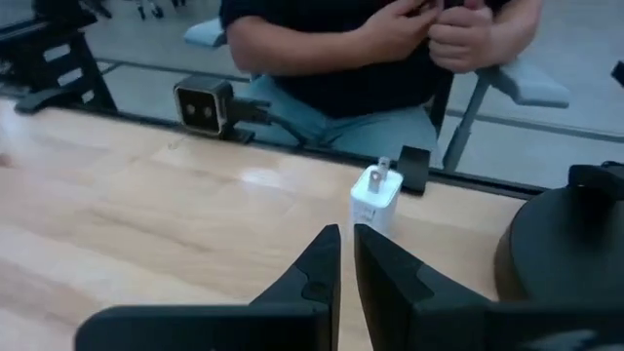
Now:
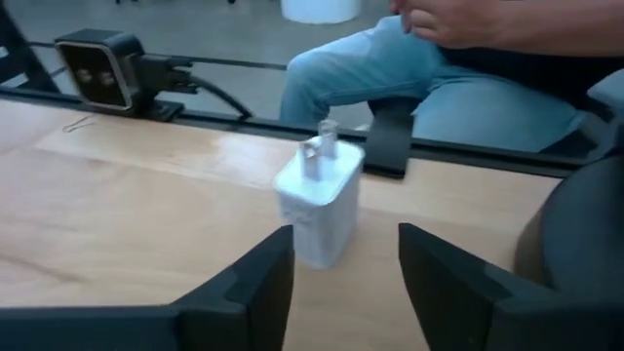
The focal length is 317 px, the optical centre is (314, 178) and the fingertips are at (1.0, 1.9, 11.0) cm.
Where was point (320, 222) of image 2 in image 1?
[377, 219]
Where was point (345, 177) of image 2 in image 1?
[392, 192]
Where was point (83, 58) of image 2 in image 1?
[193, 98]
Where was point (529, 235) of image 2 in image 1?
[503, 236]
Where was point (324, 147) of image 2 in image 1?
[382, 173]
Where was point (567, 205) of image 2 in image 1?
[527, 217]
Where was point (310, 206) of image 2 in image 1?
[373, 208]
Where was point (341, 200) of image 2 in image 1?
[390, 206]
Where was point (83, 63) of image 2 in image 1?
[192, 101]
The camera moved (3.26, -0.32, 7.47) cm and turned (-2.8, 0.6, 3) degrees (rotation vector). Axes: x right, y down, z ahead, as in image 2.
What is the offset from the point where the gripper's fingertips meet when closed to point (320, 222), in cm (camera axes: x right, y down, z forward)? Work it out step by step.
In image 1: (377, 219)
Lens distortion: small
Without the rotation = (377, 219) rotated by (2.8, -0.6, -3) degrees = (375, 200)
Disparity in x = 375 - 320 = 55 px
Pixels from centre = 375 - 314 = 61 px
Depth = (focal length * move right - pixels from centre * move ahead) / disparity = (317 * 3.26 - 61 * 7.47) / 55 = (1033.42 - 455.67) / 55 = 577.75 / 55 = 10.5 cm
Right of the camera = (x - centre x) * depth / focal length = (320 - 314) * 10.5 / 317 = 0.2 cm
Down from the camera = (y - centre y) * depth / focal length = (222 - 178) * 10.5 / 317 = 1.5 cm
From the fingertips = (right, down, depth) - fingertips = (0.2, 1.5, 10.5) - (1.0, 1.9, 11.0) = (-0.8, -0.4, -0.5) cm
Between the fingers? yes
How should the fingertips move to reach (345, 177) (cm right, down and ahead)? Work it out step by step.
In image 1: (392, 192)
Lens distortion: small
Without the rotation = (392, 192) rotated by (2.8, -0.6, -3) degrees = (389, 172)
Disparity in x = 389 - 345 = 44 px
Pixels from centre = 389 - 314 = 75 px
Depth = (focal length * move right - pixels from centre * move ahead) / disparity = (317 * 3.26 - 75 * 7.47) / 44 = (1033.42 - 560.25) / 44 = 473.17 / 44 = 10.8 cm
Right of the camera = (x - centre x) * depth / focal length = (345 - 314) * 10.8 / 317 = 1.1 cm
Down from the camera = (y - centre y) * depth / focal length = (177 - 178) * 10.8 / 317 = 0.0 cm
From the fingertips = (right, down, depth) - fingertips = (1.1, 0.0, 10.8) - (1.0, 1.9, 11.0) = (0.1, -1.9, -0.2) cm
Between the fingers? no
